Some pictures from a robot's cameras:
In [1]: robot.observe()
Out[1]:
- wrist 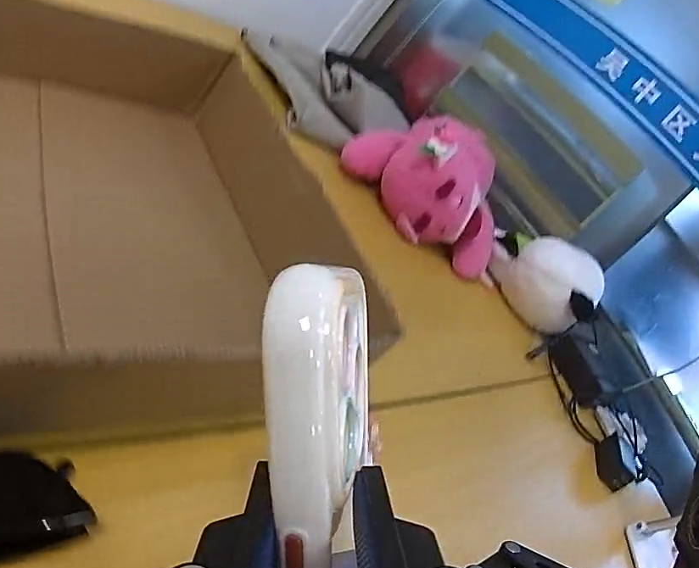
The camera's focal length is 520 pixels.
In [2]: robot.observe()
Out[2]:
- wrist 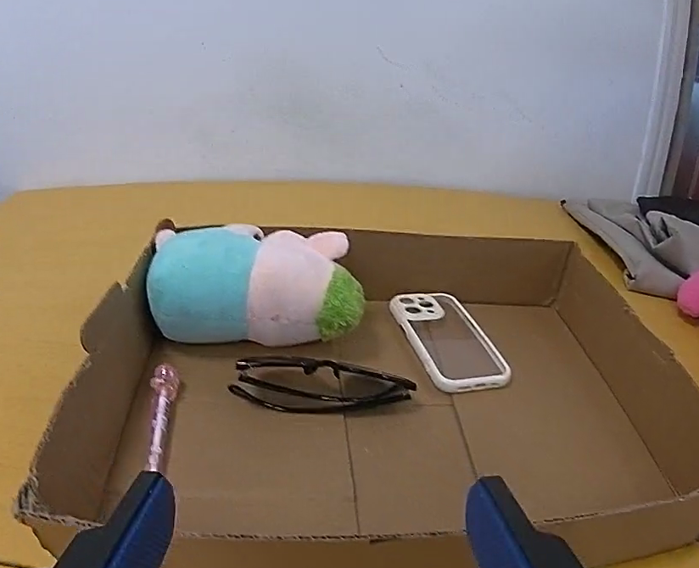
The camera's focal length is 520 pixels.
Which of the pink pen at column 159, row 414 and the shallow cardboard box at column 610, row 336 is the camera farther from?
I'd go with the shallow cardboard box.

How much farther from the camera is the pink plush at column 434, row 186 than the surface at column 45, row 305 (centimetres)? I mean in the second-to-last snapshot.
Approximately 34.4 cm.

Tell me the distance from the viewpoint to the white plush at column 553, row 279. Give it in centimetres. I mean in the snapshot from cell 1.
Approximately 63.8 cm.

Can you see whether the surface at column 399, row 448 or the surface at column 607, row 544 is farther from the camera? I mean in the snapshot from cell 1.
I think the surface at column 607, row 544.

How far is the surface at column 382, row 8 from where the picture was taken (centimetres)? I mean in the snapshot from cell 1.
It's 100.0 cm away.

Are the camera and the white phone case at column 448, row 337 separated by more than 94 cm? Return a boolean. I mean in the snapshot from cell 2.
false

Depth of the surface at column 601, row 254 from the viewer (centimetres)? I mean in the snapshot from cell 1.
78.1 cm, roughly.

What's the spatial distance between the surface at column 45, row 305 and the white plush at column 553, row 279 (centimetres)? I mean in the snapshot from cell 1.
57.9 cm or so.

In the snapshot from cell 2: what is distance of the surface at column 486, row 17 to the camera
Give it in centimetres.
Around 83.7 cm.

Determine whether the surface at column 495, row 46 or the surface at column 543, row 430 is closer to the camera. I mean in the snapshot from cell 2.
The surface at column 543, row 430 is closest.

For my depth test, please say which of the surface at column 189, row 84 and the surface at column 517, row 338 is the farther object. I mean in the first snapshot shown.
The farther one is the surface at column 517, row 338.

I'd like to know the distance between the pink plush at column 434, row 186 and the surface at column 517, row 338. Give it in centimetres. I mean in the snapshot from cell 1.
Straight line: 22.2 cm.

